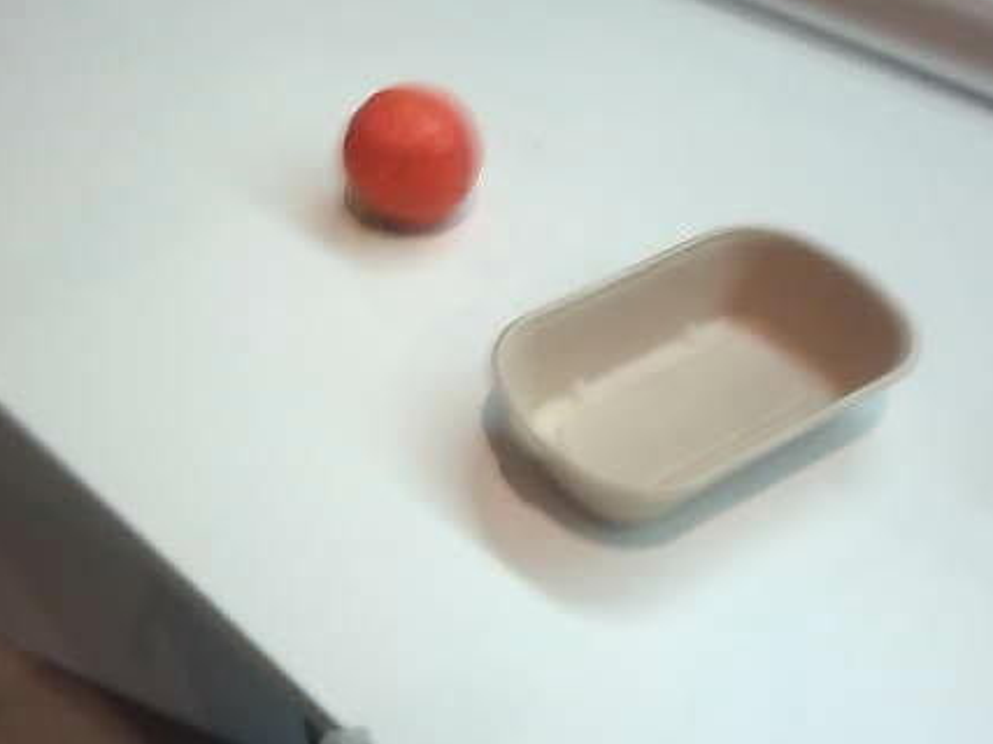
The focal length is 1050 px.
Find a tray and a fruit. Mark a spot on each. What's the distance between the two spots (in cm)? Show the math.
Tray: at (705, 368), depth ≈ 51.3 cm
Fruit: at (412, 154), depth ≈ 54.0 cm
Gap across the image ≈ 17.9 cm
Depth gap = 54.0 − 51.3 = 2.7 cm
Distance = √(gap across the image² + depth gap²) = √(17.9² + 2.7²) = 18.1 cm
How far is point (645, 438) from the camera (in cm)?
48.4
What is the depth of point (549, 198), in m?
0.606
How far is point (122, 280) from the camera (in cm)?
55.9
